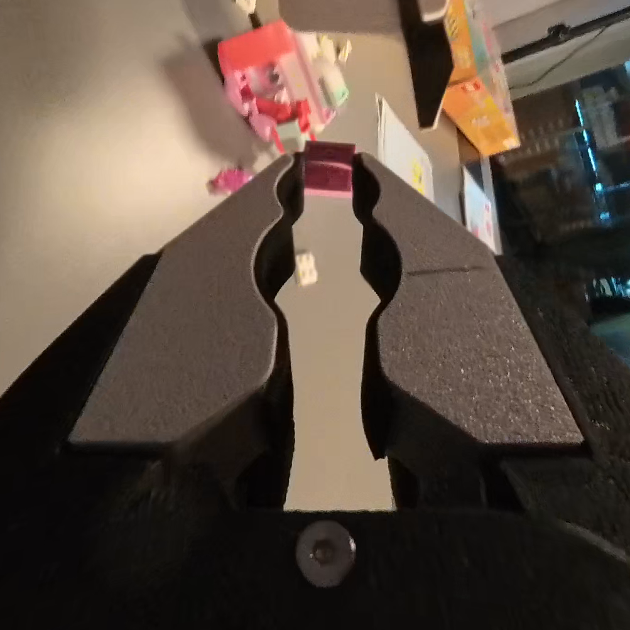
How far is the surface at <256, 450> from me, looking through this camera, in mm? 82
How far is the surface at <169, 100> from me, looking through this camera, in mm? 215
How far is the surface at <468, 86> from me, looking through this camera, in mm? 552
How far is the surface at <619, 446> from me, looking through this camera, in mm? 68
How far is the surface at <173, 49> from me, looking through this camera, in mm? 218
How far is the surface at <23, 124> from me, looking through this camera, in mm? 159
